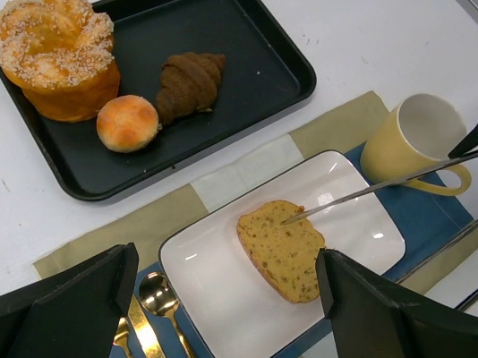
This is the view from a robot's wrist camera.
Question: Sweeping the bun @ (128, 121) away from the cup means moving it which way in the image, right or left?
Answer: left

Question: Taking min over x of the image's centre point and the bun, which would be picked, the object or the centre?
Answer: the object

Question: With the origin at the croissant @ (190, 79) and x increasing to the right in the image, is the cup's x coordinate positive or negative?
Answer: positive

